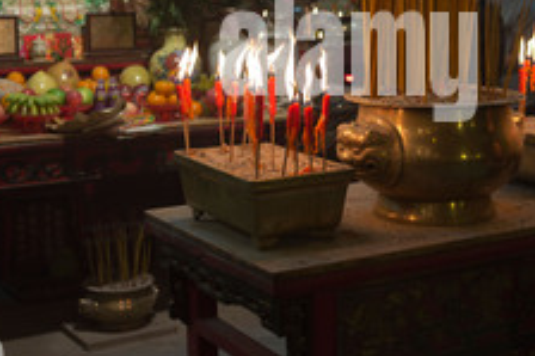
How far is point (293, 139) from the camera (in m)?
2.031
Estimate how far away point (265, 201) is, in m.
1.980
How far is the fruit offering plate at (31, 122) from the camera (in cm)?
357.8
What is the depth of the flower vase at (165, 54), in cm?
420.3
